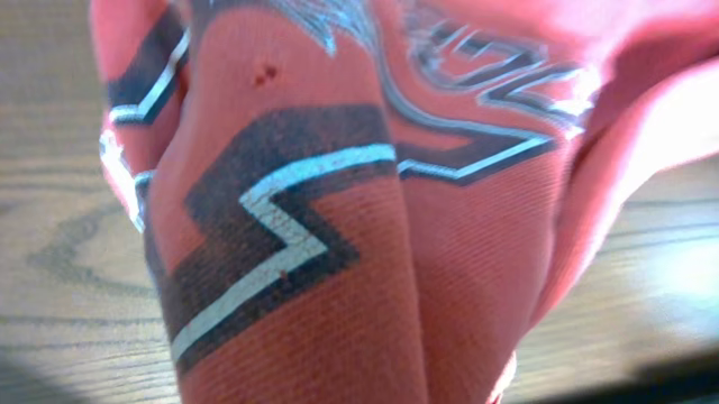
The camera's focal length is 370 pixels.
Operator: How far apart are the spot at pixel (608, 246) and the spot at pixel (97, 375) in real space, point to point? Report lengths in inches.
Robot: In the real scene, the spot at pixel (608, 246) and the spot at pixel (97, 375) are separated by 13.3in, point to point.
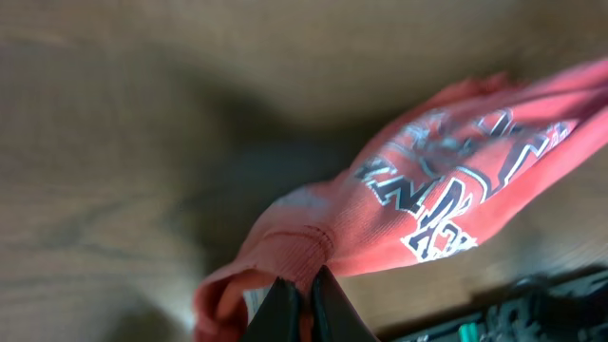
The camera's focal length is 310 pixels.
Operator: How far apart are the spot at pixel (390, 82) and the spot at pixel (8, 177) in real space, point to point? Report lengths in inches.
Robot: In the real scene, the spot at pixel (390, 82) and the spot at pixel (8, 177) are separated by 18.7in, point to point.
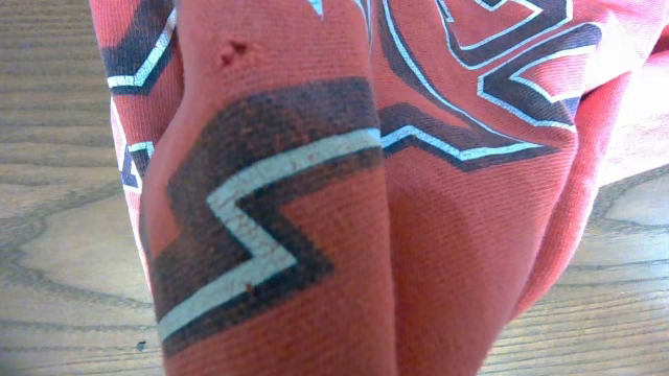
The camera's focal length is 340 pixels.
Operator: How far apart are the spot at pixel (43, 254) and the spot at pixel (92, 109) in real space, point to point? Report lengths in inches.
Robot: In the real scene, the spot at pixel (43, 254) and the spot at pixel (92, 109) are separated by 3.1in, point to point.
